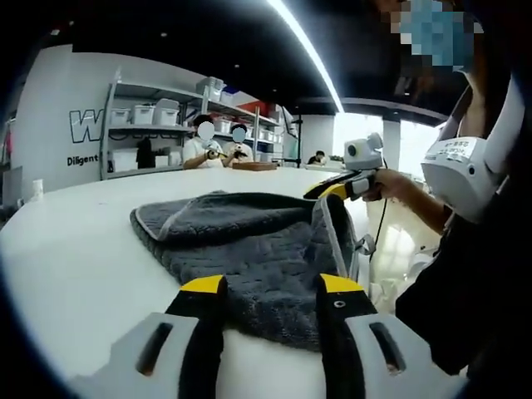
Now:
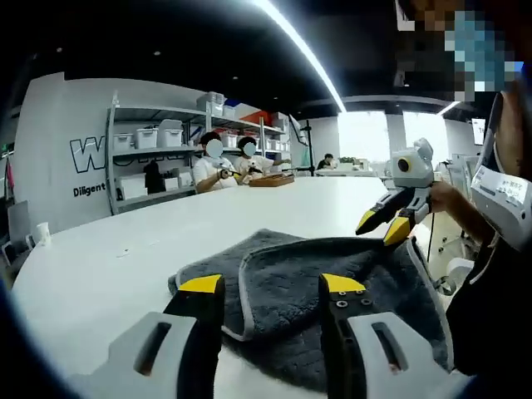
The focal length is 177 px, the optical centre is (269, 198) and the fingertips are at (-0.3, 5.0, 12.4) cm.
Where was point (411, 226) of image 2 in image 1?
[348, 194]
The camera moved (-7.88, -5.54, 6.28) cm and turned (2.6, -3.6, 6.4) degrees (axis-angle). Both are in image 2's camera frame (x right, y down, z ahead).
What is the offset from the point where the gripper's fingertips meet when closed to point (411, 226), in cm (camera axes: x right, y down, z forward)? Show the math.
Same point in image 1: (348, 194)
Lens distortion: too large to triangulate
Depth by eye ≈ 19.1 cm
Right of the camera ≈ 20.7 cm
Down from the camera ≈ 4.0 cm
Offset = (right, down, depth) - fingertips = (20.7, 4.0, 19.1) - (-0.3, 5.0, 12.4) = (21.0, -1.0, 6.7) cm
Is that point where the fingertips would close? no
